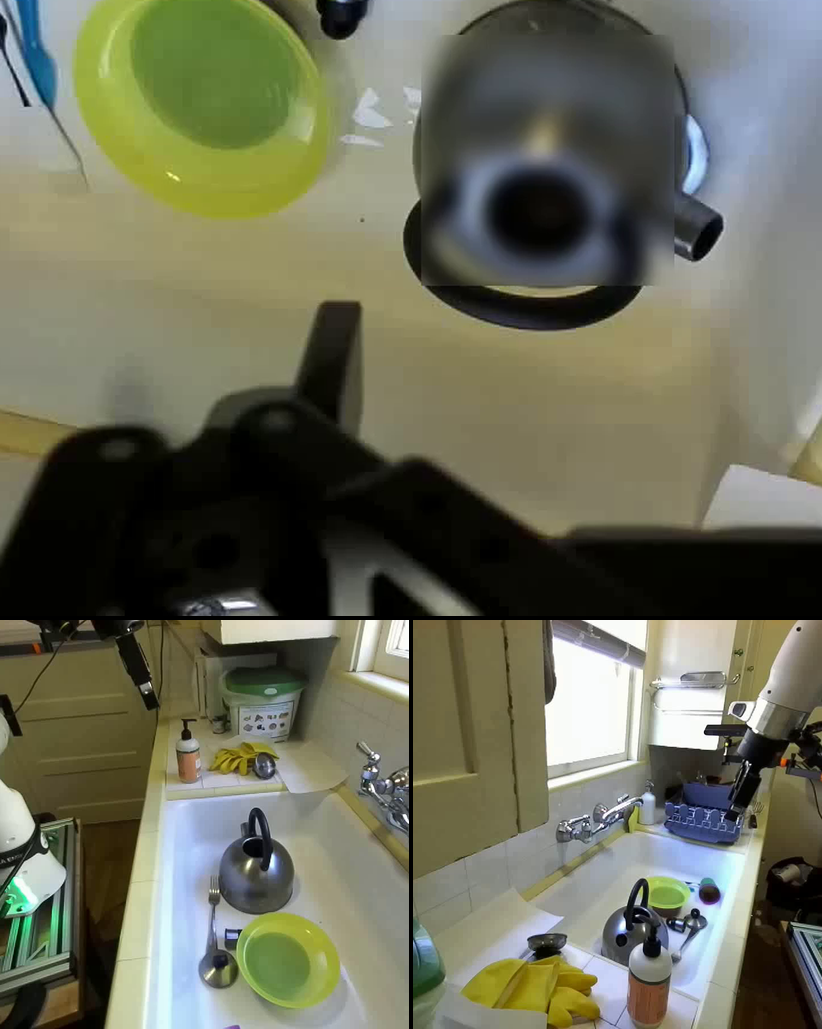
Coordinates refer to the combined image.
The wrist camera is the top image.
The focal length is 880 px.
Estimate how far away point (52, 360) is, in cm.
70.9
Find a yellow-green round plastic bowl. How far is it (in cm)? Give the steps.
Location: (118, 109)
Opposite edges: (87, 17), (318, 176)
Size in pixels = √((318 − 87)² + (176 − 17)²) = 280 px
Real size ≈ 18.8 cm
Depth = focal length × real size / size in pixels = 880 × 18.8 / 280 = 59.1 cm
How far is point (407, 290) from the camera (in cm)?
74.7
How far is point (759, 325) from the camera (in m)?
0.636
